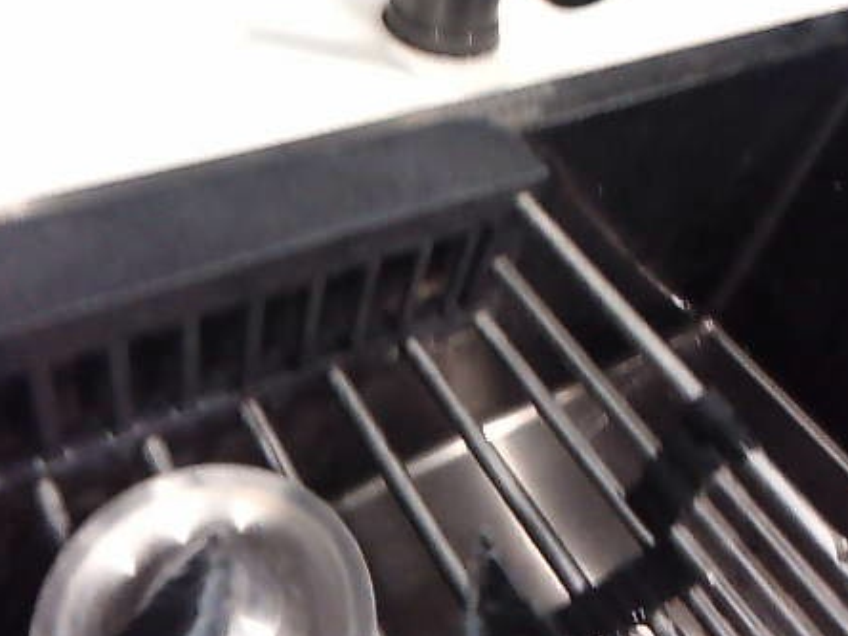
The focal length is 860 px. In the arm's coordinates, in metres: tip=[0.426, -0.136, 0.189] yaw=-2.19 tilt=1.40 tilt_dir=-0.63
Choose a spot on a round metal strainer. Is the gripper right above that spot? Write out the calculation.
Round metal strainer: at (300, 572)
Going straight down, the gripper lands: below the image
Error right in the image ≈ -0.012 m
Error up in the image ≈ 0.075 m
Image right, in the arm's axes = (cos(yaw), sin(yaw)) = (cos(-2.19), sin(-2.19)) = (-0.580, -0.814)
Image up, in the arm's axes = (-sin(yaw), cos(yaw)) = (0.814, -0.580)
Move = error right × image right + error up × image up = -0.012 × (-0.580, -0.814) + 0.075 × (0.814, -0.580) = (0.068, -0.034) m
Target = tip + move = (0.426, -0.136) + (0.068, -0.034) = (0.494, -0.170) m
Length of the move = √(0.068² + (-0.034)²) = 0.076 m
Lined up (within 0.02 m)? 0.076 ≥ 0.02, so no
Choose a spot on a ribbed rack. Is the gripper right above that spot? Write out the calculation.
Ribbed rack: at (552, 403)
Going straight down, the gripper lands: below the image
Error right in the image ≈ 0.067 m
Error up in the image ≈ 0.150 m
Image right, in the arm's axes = (cos(yaw), sin(yaw)) = (cos(-2.19), sin(-2.19)) = (-0.580, -0.814)
Image up, in the arm's axes = (-sin(yaw), cos(yaw)) = (0.814, -0.580)
Move = error right × image right + error up × image up = 0.067 × (-0.580, -0.814) + 0.150 × (0.814, -0.580) = (0.083, -0.142) m
Target = tip + move = (0.426, -0.136) + (0.083, -0.142) = (0.509, -0.278) m
Length of the move = √(0.083² + (-0.142)²) = 0.164 m
Lined up (within 0.02 m)? 0.164 ≥ 0.02, so no
